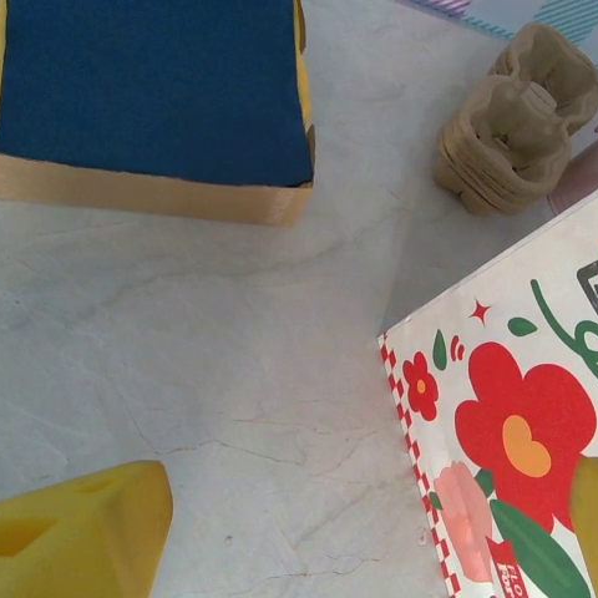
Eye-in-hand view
<question>Moving sideways at a steady speed, the brown cup carrier would exit the picture quickest by heading which way, right or left?</question>
<answer>right</answer>
<question>If the brown cup carrier were slid right in the camera's view with the gripper held still, would the two get closer?</question>
<answer>no</answer>
<question>Turning the photo upside down by flipping it top to bottom, on which side would the kraft cardboard tray at x=5, y=177 appear, left or right?</question>
<answer>left</answer>
<question>In the picture, is moving to the kraft cardboard tray at x=5, y=177 from the centre a move towards or away from the left edge?</question>
<answer>towards</answer>
